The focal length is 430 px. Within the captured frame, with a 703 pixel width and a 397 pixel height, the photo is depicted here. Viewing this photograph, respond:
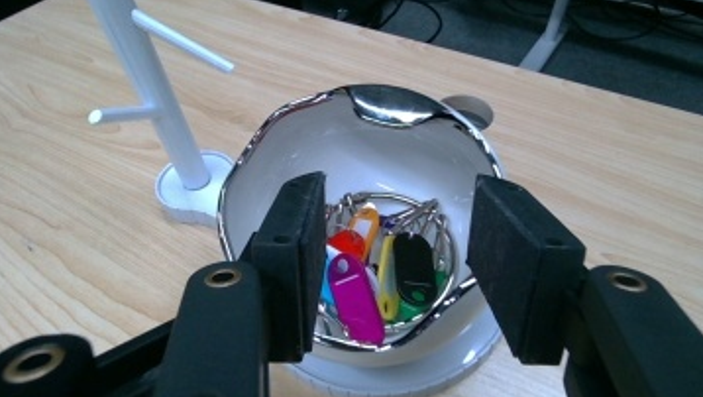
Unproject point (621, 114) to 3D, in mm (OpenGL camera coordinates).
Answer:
(222, 69, -341)

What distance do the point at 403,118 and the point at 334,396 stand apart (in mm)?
145

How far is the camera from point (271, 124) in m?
0.212

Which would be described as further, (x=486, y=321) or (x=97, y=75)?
(x=97, y=75)

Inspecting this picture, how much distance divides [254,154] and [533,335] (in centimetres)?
16.5

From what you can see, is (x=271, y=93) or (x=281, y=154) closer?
(x=281, y=154)

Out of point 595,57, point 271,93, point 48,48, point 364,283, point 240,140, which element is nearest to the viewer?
point 364,283

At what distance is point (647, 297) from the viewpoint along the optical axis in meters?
0.063

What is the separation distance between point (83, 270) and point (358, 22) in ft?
5.074

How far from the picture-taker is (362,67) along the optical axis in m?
0.406

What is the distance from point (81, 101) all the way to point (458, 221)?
37.1 cm

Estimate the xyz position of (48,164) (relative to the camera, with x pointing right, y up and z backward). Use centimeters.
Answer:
(-24.8, 2.8, -35.5)

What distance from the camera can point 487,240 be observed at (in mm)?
95

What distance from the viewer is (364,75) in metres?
0.399

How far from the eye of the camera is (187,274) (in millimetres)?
278

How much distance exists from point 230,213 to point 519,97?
0.274 metres

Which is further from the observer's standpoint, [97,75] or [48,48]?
[48,48]

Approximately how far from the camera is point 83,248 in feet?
0.977

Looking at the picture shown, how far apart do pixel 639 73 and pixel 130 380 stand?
1.696 meters

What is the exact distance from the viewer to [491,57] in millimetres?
1481

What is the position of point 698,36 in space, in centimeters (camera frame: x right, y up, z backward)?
(123.5, 57.7, -146.4)

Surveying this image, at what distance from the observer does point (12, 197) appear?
334 millimetres

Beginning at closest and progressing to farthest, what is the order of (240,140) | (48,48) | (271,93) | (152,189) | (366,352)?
1. (366,352)
2. (152,189)
3. (240,140)
4. (271,93)
5. (48,48)
